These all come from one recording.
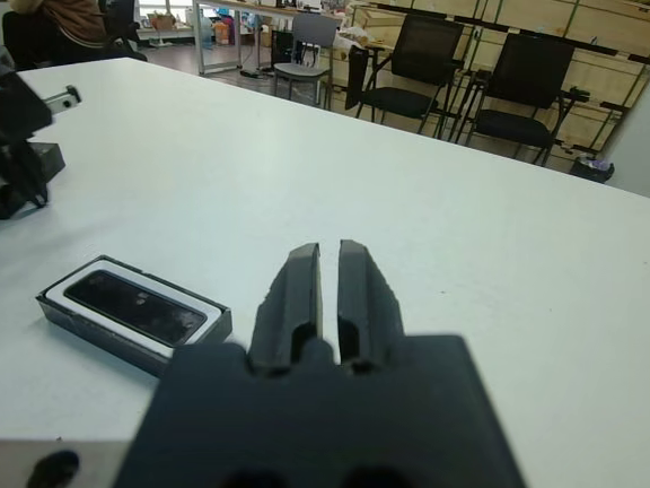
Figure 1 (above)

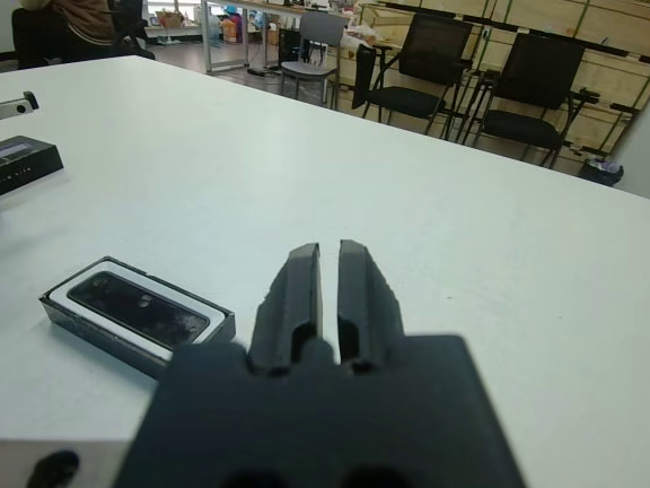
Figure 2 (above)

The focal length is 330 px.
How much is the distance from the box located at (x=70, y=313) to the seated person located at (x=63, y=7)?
The distance of the box located at (x=70, y=313) from the seated person located at (x=63, y=7) is about 2.52 metres.
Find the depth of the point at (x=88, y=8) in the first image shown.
The point at (x=88, y=8) in the first image shown sits 1.99 metres from the camera.
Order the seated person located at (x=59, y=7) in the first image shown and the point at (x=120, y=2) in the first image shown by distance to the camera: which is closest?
Comparing how far the seated person located at (x=59, y=7) in the first image shown and the point at (x=120, y=2) in the first image shown are from the camera, the nearer is the seated person located at (x=59, y=7) in the first image shown.
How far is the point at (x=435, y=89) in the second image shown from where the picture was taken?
Relative to the camera, the point at (x=435, y=89) in the second image shown sits at a depth of 2.45 metres.
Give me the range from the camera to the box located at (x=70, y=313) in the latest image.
The distance between the camera and the box located at (x=70, y=313) in the latest image comes out to 0.19 metres.
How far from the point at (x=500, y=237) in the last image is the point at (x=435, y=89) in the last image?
distance from the point at (x=435, y=89) in the last image to the point at (x=500, y=237) in the last image is roughly 2.43 metres
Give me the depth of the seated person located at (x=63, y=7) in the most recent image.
The range from the camera to the seated person located at (x=63, y=7) in the most recent image is 1.88 metres.
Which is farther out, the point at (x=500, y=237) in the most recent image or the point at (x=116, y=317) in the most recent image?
Of the point at (x=500, y=237) in the most recent image and the point at (x=116, y=317) in the most recent image, the camera is farther from the point at (x=500, y=237) in the most recent image.
